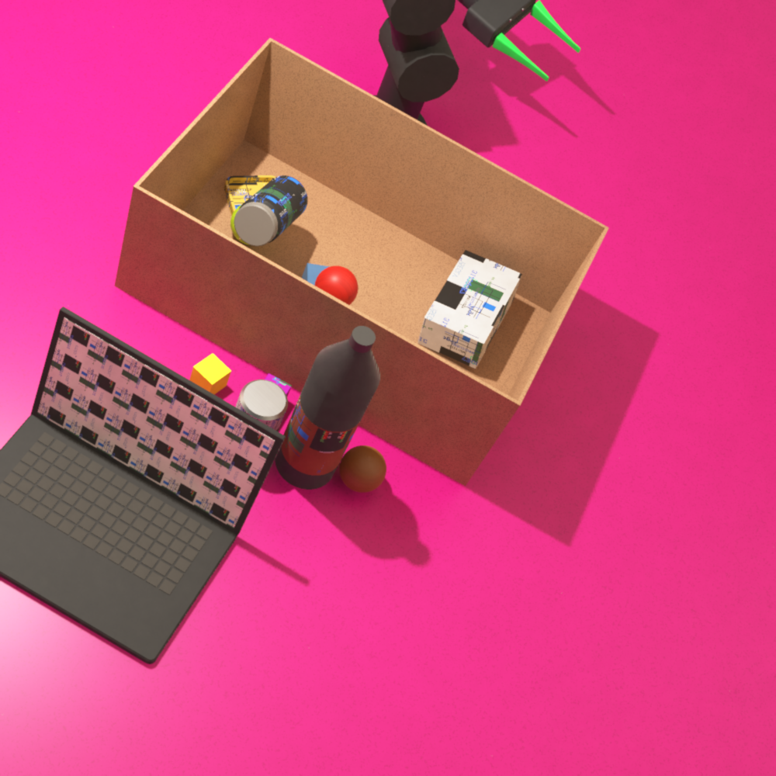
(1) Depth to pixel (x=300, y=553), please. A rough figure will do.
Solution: Close to 173 cm.
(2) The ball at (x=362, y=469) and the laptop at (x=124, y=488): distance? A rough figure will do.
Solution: Roughly 32 cm.
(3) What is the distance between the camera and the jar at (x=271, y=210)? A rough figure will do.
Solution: The depth is 185 cm.
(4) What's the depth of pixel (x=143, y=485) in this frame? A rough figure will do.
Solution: About 171 cm from the camera.
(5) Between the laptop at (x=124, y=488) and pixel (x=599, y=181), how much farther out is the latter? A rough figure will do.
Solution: My estimate is 65 cm.
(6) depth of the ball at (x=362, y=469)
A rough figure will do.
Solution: Maybe 177 cm.
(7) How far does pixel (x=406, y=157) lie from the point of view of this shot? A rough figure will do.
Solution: Its depth is about 202 cm.
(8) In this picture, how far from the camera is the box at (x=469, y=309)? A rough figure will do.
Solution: 198 cm or so.
